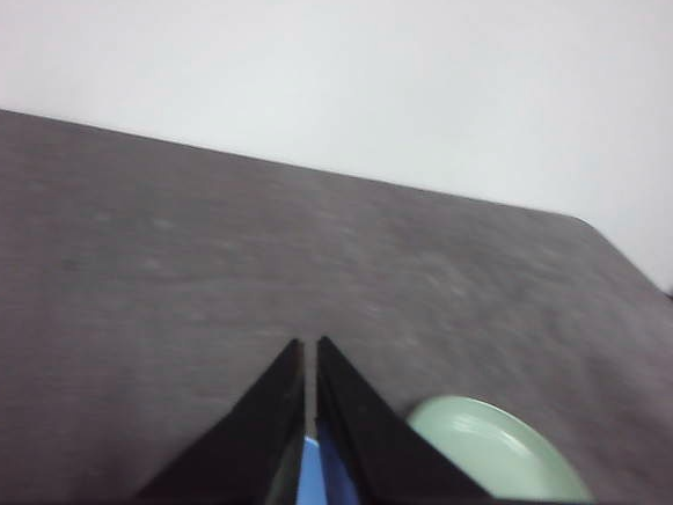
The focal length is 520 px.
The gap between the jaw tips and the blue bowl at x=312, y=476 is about 0.304 meters.
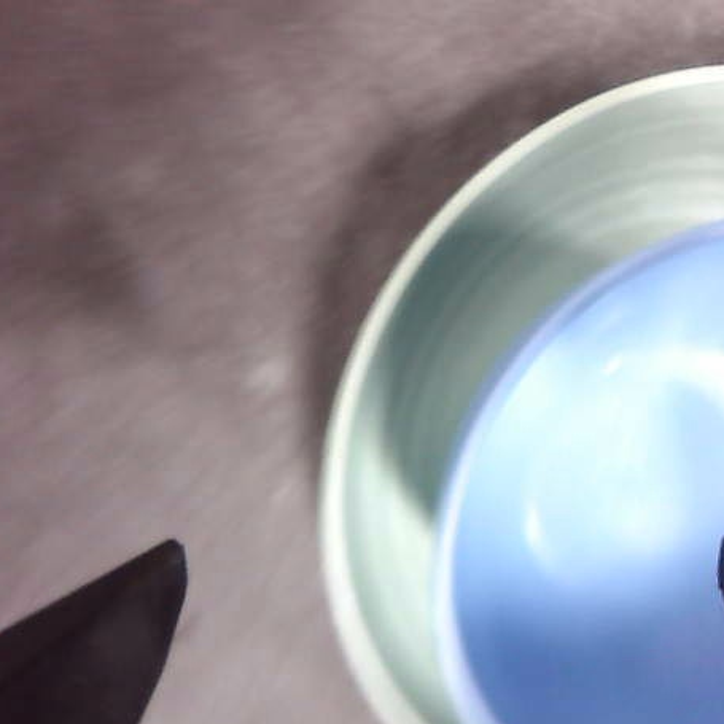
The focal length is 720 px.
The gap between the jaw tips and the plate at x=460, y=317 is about 0.076 meters.
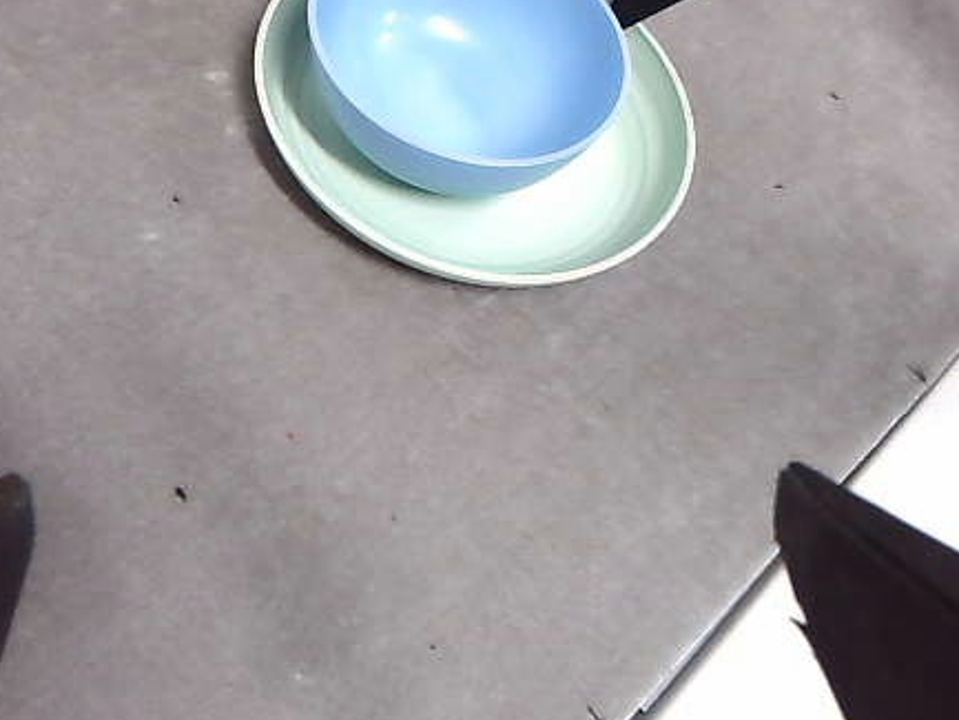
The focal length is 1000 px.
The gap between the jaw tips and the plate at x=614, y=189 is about 0.358 meters.
